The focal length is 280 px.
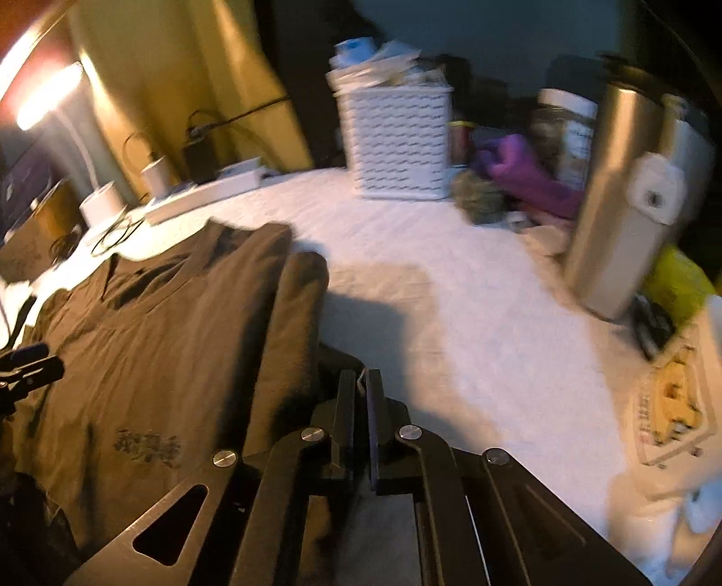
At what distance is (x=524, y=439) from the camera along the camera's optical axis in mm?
105

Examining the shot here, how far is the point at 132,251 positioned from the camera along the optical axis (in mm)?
271

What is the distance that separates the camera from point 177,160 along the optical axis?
1.029 ft

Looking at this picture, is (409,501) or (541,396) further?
(541,396)

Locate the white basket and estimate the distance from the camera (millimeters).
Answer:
(397, 144), 219 millimeters

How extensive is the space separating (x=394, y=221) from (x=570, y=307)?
0.160 m

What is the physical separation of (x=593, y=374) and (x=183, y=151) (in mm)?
468

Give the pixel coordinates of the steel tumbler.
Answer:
(618, 194)

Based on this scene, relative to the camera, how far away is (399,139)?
0.215 meters

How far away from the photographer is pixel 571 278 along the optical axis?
155 millimetres

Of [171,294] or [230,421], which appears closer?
[230,421]

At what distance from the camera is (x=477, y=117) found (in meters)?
0.389

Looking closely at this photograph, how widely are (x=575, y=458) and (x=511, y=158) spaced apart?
22.9cm

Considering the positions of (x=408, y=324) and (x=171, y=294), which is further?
(x=171, y=294)

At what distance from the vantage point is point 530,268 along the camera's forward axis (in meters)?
0.179

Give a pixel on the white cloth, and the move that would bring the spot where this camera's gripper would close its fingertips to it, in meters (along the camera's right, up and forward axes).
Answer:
(451, 316), offset (0.053, 0.032, 0.030)

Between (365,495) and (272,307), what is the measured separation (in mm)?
113

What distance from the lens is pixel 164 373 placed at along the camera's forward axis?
0.144 metres

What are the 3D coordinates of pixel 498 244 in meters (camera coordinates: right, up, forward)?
(0.111, 0.051, 0.201)

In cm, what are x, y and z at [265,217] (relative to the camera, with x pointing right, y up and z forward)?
(-9.9, 9.4, 26.7)
